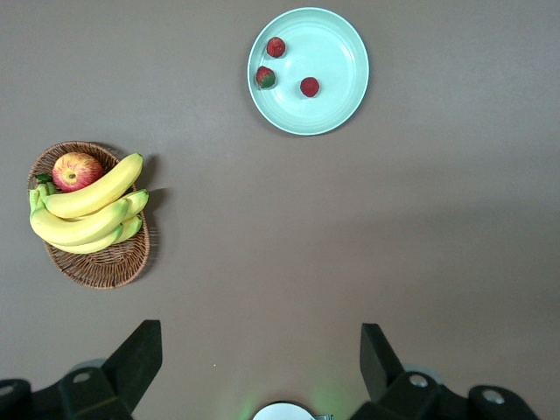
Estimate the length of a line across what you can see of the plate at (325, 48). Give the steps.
Actual size ≈ 19.8 cm
Edge pixels: (248, 71), (368, 71)
Size in pixels = 368 − 248 = 120 px
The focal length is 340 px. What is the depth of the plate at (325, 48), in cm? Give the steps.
Distance = focal length × actual size ÷ size in pixels = 340 × 19.8 ÷ 120 = 56.1 cm
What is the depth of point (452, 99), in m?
0.576
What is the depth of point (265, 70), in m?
0.545
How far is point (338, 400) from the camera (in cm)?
71.1
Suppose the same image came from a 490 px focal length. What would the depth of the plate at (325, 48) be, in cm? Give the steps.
Distance = focal length × actual size ÷ size in pixels = 490 × 19.8 ÷ 120 = 80.8 cm
